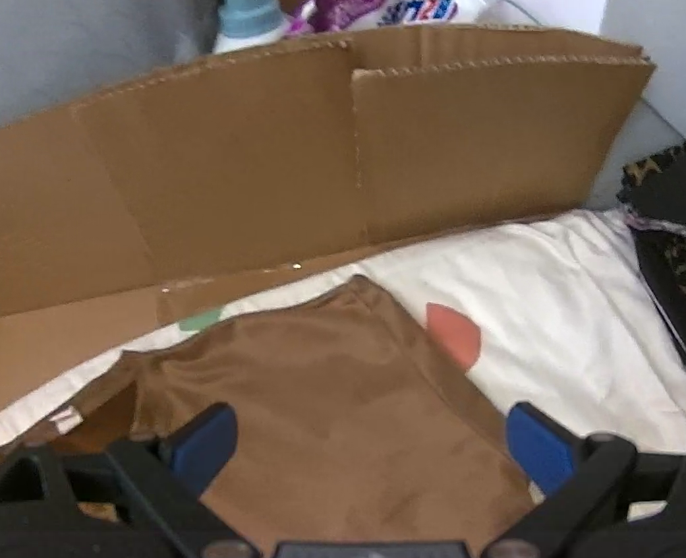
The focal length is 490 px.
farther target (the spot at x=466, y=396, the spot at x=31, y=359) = spot at x=31, y=359
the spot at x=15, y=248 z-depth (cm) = 40.8
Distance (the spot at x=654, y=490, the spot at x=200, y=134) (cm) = 35.3
